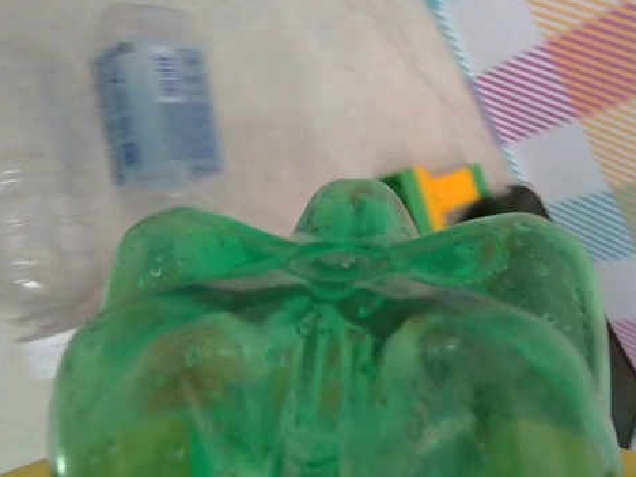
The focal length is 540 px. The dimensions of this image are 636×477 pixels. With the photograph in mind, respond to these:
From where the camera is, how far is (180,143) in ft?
1.002

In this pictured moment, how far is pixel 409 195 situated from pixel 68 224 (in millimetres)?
268

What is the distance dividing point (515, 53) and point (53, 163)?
48.0 cm

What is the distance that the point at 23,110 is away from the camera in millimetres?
280

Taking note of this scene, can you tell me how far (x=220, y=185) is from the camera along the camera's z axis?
37.9 centimetres

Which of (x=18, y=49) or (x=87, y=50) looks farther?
(x=87, y=50)

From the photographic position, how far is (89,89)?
33.6cm

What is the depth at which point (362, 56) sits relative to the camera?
1.602 feet

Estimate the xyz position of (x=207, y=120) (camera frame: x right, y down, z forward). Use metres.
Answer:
(-0.065, -0.070, 0.319)

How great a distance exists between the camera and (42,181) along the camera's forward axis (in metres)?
0.265

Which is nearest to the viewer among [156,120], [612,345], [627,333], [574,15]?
[156,120]

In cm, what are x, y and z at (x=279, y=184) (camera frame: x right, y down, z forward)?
(-2.9, -4.1, 40.9)

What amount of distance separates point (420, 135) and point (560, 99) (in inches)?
6.72

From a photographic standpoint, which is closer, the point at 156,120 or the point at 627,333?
the point at 156,120

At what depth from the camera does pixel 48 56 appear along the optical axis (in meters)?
0.325

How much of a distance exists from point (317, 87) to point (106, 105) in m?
0.189

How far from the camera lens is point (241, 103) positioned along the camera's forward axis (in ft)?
1.317

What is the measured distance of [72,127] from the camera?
12.83 inches

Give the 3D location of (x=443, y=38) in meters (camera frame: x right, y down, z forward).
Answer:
(0.138, -0.218, 0.582)

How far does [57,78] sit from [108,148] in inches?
1.95

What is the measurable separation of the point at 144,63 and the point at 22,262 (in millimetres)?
125

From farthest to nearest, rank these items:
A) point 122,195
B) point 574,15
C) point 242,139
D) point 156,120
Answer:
1. point 574,15
2. point 242,139
3. point 122,195
4. point 156,120

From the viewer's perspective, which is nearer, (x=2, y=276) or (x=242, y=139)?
(x=2, y=276)
